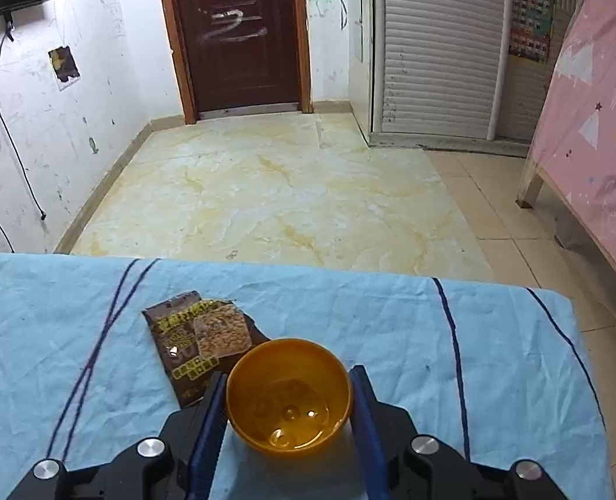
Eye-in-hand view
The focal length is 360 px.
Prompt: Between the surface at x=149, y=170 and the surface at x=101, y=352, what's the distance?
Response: 2.00 meters

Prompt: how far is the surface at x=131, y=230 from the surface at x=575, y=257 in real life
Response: 1.99 meters

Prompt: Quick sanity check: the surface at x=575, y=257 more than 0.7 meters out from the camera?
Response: Yes

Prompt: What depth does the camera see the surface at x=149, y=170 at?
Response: 1.90 meters

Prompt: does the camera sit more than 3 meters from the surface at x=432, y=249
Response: No

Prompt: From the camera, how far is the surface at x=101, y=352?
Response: 0.14 meters

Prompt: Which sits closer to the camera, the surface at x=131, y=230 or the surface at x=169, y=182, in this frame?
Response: The surface at x=131, y=230

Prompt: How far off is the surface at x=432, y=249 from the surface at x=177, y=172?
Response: 1.37 meters

